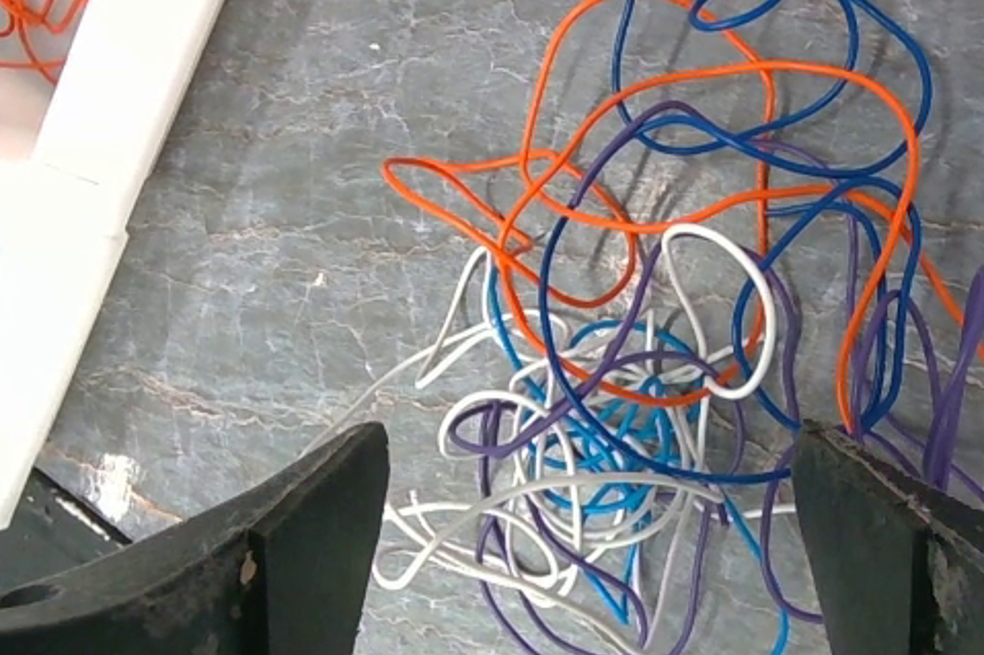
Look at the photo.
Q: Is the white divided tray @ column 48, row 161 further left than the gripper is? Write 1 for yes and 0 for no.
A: 1
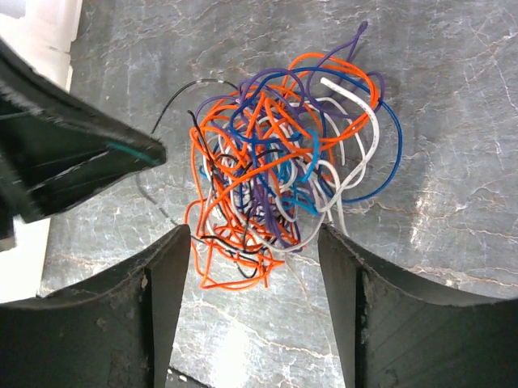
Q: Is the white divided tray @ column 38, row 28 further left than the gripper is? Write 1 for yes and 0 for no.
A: 1
